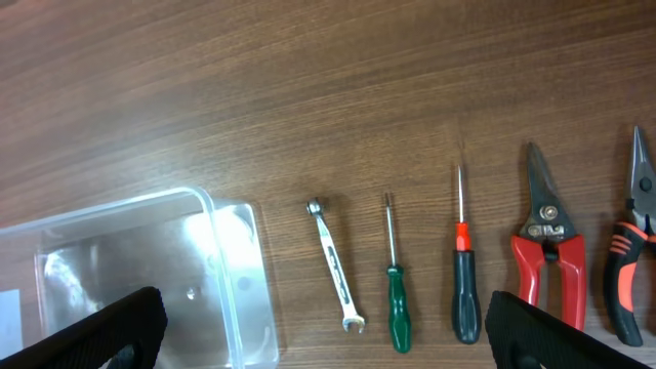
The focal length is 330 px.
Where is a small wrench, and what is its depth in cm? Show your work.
Location: (335, 263)
Edges: (308, 203), (353, 323)
Span in the image = √((353 - 308)² + (323 - 203)²) = 128 px
Actual span ≈ 11.7 cm
Distance from the camera = focal length × actual span / span in the image = 330 × 11.7 / 128 = 30.2 cm
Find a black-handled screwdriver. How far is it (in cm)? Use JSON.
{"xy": [466, 297], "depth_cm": 26.9}
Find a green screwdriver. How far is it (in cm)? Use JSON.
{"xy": [396, 301], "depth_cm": 28.5}
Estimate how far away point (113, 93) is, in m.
0.385
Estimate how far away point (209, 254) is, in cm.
34.4
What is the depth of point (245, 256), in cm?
33.4
